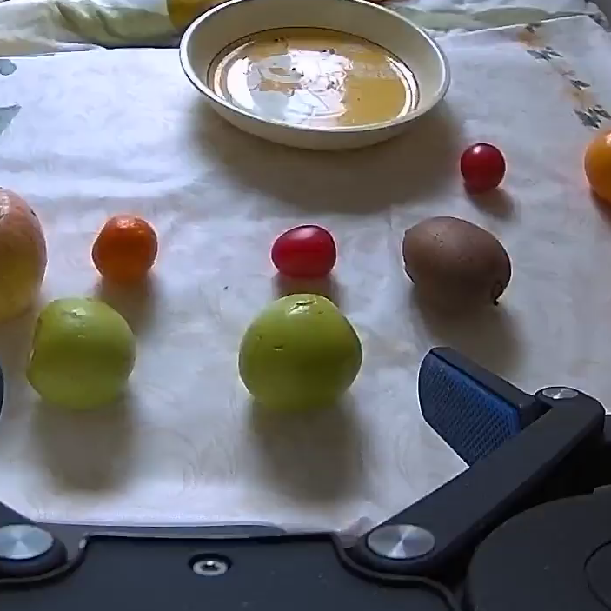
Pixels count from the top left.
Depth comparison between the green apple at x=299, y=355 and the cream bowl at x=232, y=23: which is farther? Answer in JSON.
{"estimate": "cream bowl"}
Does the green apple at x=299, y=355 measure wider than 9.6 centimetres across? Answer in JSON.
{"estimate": false}
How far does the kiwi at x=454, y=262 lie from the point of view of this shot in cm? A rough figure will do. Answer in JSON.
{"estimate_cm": 31}
